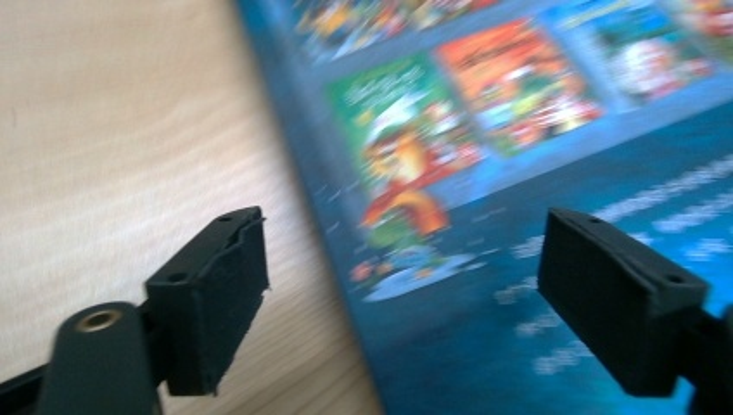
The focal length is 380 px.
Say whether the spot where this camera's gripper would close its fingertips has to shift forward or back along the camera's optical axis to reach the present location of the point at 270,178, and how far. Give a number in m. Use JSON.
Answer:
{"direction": "forward", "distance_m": 0.026}

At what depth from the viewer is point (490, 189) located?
126 mm

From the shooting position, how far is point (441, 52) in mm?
147

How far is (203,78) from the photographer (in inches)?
6.10

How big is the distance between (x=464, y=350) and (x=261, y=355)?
0.06 meters

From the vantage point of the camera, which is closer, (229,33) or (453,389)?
(453,389)

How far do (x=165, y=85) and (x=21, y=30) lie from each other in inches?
2.50

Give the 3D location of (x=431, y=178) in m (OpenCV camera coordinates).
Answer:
(0.022, -0.010, 0.129)

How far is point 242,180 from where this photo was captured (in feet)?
0.45

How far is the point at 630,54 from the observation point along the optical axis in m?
0.14

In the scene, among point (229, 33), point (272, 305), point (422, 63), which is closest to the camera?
point (272, 305)

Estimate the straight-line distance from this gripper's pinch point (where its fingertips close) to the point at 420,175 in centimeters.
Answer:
2.6

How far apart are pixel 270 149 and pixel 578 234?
0.357 feet

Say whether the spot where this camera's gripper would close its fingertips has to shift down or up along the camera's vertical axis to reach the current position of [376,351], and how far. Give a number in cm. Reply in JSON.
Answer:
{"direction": "down", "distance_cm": 3.5}

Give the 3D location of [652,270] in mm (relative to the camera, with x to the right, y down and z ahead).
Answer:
(49, 11, 64)

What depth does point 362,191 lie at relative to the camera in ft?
0.42

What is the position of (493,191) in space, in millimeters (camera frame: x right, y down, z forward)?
(42, -6, 126)

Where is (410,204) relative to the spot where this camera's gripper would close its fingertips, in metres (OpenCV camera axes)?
(0.005, -0.009, 0.012)

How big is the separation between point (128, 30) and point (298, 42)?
7.5 cm

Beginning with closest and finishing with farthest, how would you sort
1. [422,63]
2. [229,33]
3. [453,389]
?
1. [453,389]
2. [422,63]
3. [229,33]

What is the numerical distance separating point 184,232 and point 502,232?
103mm

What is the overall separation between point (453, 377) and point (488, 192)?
0.198 feet

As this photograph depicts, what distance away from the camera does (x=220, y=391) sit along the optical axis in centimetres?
10.8

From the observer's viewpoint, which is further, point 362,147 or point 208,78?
point 208,78

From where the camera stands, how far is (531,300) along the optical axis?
10.3 centimetres

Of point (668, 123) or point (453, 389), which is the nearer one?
point (453, 389)

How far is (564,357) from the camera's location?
95 millimetres
